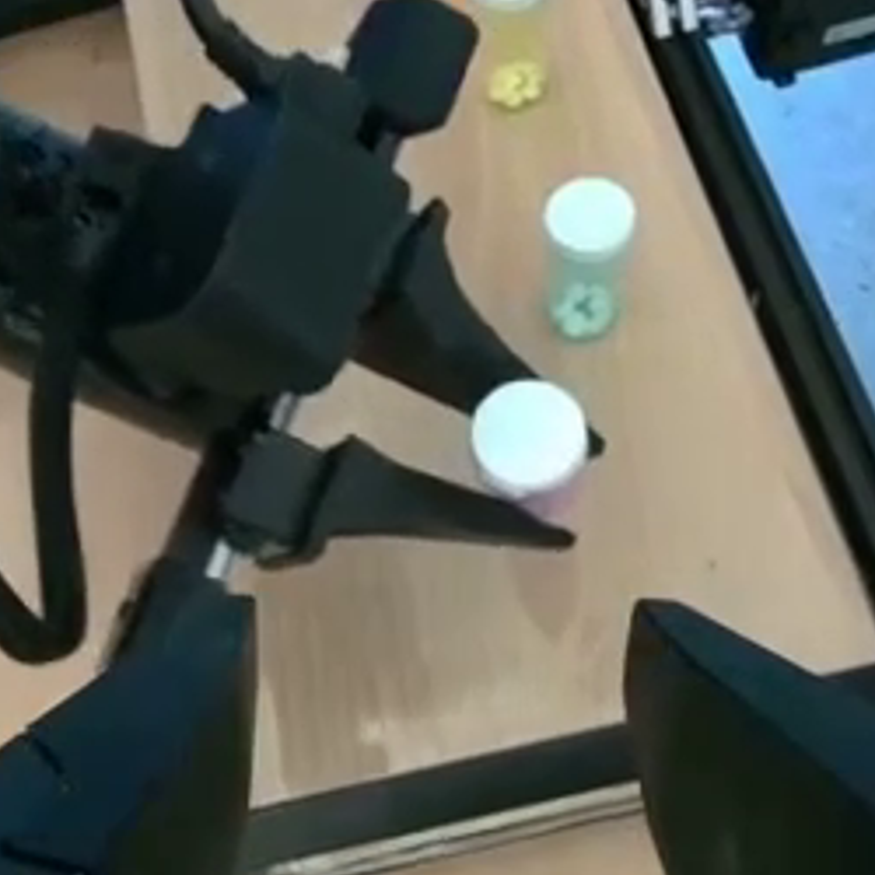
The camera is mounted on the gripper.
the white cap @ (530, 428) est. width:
1 in
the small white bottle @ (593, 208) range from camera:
13 in
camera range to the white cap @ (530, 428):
11 in
